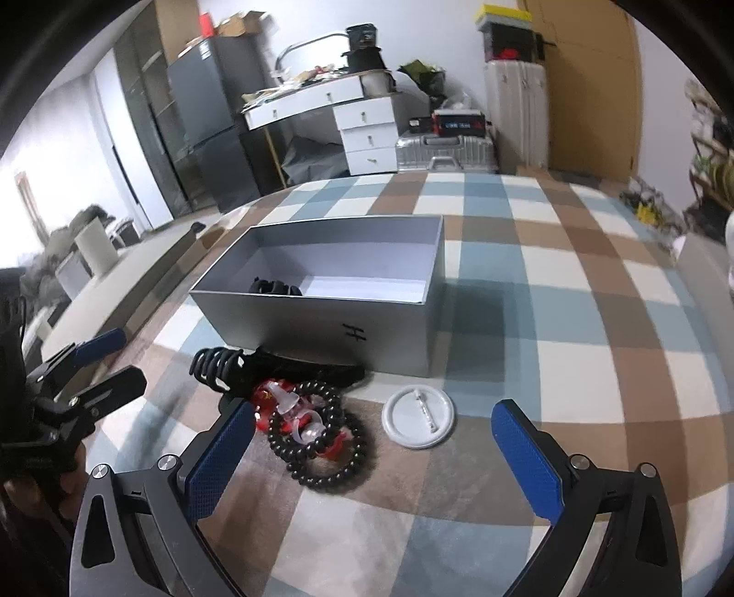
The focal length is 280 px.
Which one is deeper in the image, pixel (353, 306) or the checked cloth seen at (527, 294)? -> The checked cloth seen at (527, 294).
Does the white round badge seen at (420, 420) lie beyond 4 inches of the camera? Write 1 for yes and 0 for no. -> 1
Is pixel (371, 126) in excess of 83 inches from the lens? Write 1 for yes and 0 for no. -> 0
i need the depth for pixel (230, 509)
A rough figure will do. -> 5 inches.
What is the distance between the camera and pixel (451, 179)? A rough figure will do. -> 16 inches.
